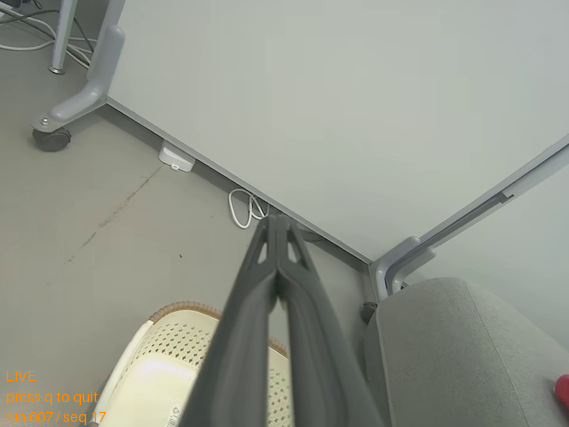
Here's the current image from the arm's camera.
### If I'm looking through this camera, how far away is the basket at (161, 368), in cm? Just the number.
47.1

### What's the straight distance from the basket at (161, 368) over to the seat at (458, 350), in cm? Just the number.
51.5

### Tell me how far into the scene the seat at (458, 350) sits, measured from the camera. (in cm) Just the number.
51.6

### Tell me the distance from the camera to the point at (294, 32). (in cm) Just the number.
58.0

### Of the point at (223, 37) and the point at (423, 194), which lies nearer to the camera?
point at (223, 37)

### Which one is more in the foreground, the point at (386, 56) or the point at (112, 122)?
point at (386, 56)

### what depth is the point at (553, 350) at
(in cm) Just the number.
57.6

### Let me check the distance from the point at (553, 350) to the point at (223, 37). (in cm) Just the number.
94.9

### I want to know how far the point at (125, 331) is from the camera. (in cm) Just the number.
48.5

